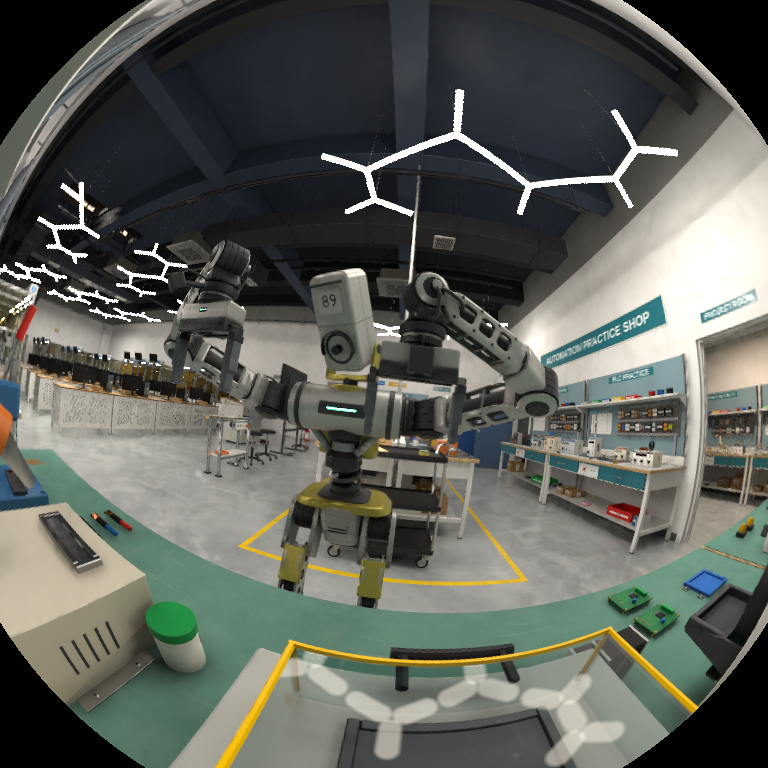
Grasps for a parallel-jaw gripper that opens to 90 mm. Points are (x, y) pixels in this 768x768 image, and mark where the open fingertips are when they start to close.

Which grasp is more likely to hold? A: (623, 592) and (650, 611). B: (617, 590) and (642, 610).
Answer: B

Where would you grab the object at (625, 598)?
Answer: [[613, 591], [645, 610]]

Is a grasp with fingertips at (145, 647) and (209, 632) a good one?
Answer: Yes

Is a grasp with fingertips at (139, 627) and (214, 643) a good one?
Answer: No

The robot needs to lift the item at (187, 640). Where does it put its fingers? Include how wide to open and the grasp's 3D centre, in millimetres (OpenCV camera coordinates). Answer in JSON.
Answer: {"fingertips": [[150, 657], [198, 618]], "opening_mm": 87, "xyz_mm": [-212, 257, 129]}

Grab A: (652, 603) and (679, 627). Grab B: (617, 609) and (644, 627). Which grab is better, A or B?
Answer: A

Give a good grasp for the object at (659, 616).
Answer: [[642, 610], [671, 629]]

